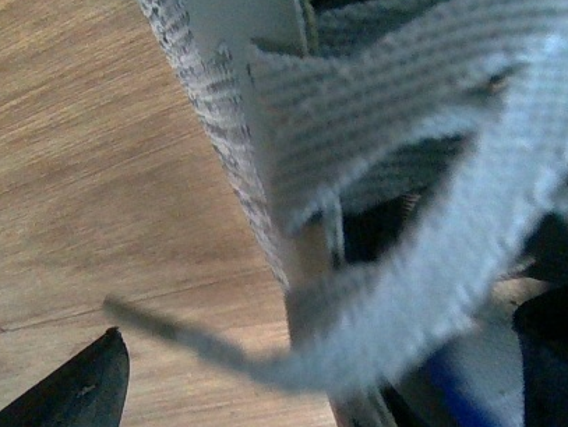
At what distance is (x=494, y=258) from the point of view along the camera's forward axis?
4.4 cm

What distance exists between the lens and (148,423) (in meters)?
0.261

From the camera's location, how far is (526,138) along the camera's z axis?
45 millimetres

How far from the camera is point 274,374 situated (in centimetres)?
4.5

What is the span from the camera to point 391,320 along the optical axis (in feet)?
0.146

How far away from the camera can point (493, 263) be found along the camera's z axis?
44mm

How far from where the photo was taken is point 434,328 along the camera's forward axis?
0.146 ft

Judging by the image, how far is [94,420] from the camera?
0.280 ft
